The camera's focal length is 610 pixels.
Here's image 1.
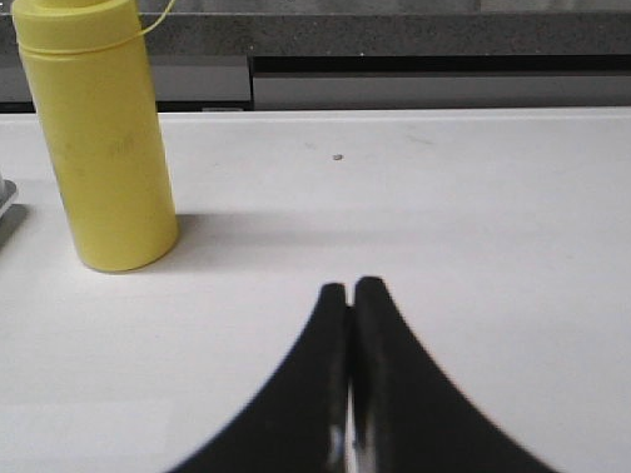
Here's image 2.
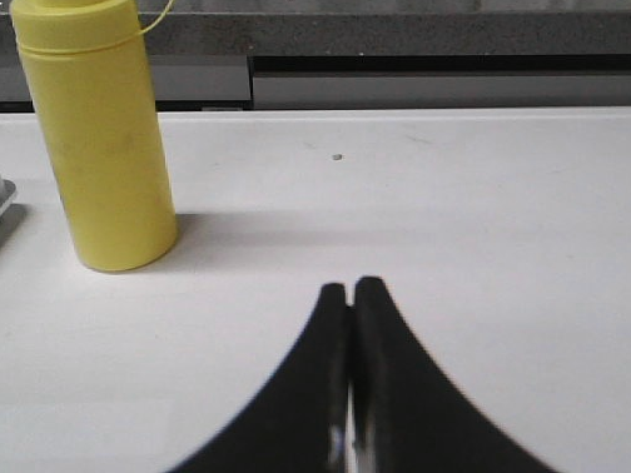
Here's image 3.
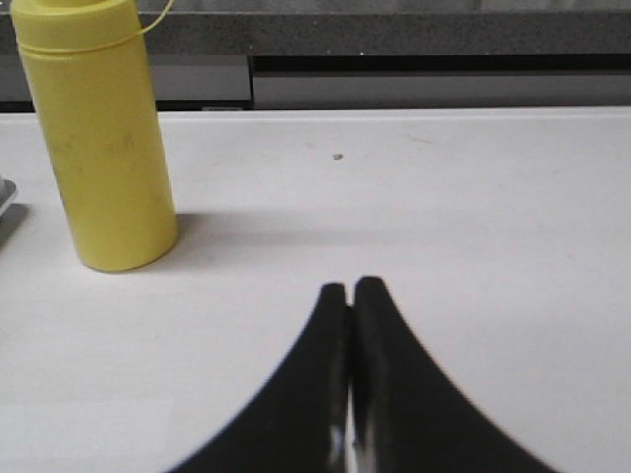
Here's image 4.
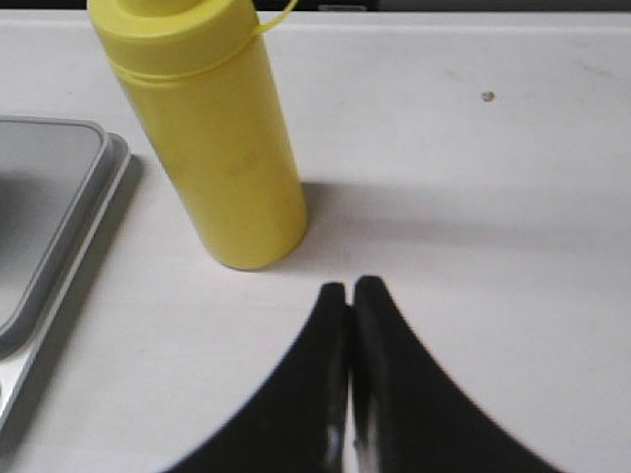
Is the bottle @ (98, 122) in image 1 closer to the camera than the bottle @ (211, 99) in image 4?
nope
